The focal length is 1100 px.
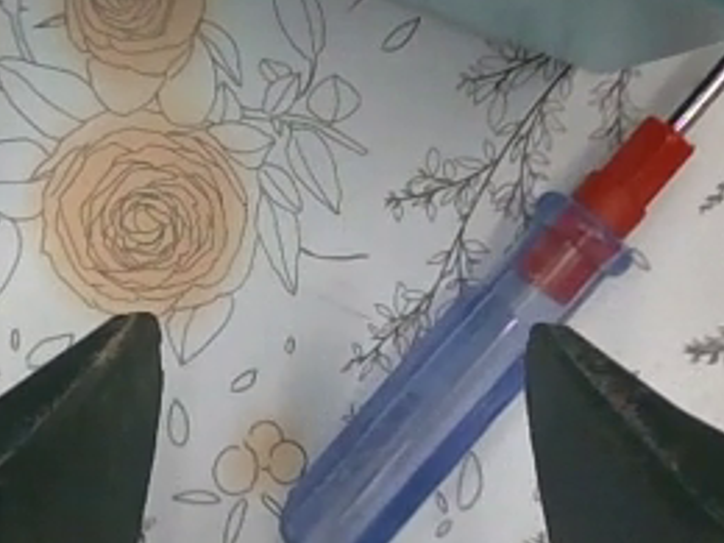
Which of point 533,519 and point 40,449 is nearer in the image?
point 40,449

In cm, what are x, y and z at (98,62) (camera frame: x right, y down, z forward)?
(-4.9, -3.9, 20.1)

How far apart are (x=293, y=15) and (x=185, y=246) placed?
0.158ft

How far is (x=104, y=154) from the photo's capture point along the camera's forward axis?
0.666 feet

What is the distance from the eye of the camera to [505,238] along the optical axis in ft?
0.69

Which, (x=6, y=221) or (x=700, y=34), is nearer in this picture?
(x=700, y=34)

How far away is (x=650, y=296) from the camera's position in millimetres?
214

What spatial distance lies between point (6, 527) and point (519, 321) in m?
0.12

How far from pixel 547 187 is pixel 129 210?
0.261ft

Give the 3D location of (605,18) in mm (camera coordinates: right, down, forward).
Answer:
(34, -35, 150)

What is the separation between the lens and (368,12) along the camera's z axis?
20.4cm

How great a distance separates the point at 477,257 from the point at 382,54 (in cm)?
4.3

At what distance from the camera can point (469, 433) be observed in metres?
0.20

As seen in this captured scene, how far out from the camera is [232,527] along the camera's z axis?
212 millimetres

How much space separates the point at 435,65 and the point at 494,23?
21 millimetres

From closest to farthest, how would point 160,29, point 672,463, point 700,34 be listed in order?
point 672,463 < point 700,34 < point 160,29

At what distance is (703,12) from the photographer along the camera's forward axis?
0.13 meters

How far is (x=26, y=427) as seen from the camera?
0.334 ft

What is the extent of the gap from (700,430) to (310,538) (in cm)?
11.0

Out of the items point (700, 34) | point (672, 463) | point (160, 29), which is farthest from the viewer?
point (160, 29)

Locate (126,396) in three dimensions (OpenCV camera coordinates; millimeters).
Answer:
(-28, 15, 130)

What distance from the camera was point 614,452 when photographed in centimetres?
10.2

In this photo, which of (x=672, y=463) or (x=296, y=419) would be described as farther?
(x=296, y=419)
